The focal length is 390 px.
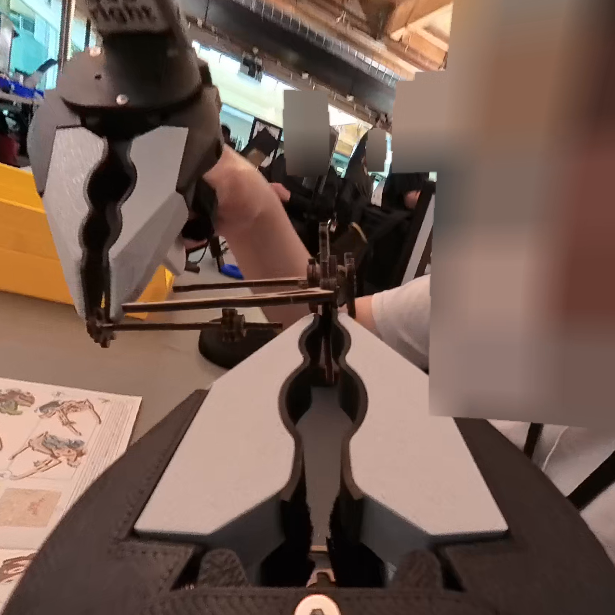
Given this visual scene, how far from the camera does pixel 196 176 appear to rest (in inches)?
7.75

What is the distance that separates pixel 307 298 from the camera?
0.132 metres

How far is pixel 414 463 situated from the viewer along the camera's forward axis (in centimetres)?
7.2

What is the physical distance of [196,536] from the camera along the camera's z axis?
6.1 centimetres

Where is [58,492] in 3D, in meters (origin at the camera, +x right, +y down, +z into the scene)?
(-0.149, 0.114, 0.232)

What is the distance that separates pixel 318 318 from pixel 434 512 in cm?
7.3

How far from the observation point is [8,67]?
305.5 cm

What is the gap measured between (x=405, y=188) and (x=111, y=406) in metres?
1.860

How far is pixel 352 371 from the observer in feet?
0.326

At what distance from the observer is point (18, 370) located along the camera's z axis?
334 mm

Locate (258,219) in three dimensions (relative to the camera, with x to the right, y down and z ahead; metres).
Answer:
(-0.035, -0.065, 0.314)

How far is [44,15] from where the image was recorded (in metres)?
5.507

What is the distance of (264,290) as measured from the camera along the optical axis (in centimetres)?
35.5

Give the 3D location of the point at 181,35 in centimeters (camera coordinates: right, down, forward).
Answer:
(-6.7, -14.5, 23.6)
